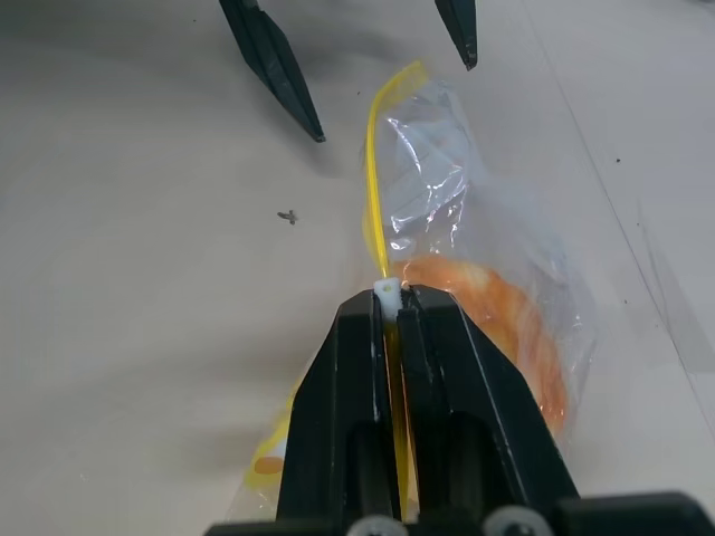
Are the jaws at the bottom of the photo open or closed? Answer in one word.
Closed
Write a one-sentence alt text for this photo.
A black gripper works at the yellow-edged zip of a clear plastic bag with an orange-brown item inside, lying on a pale surface.
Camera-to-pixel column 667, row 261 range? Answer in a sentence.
Pixel column 667, row 261 has a depth from the camera of 269 millimeters.
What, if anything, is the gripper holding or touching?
The gripper is pinching the small white slider on a clear plastic bag's yellow zip strip.
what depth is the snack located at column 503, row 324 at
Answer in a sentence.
The snack located at column 503, row 324 has a depth from the camera of 152 millimeters.
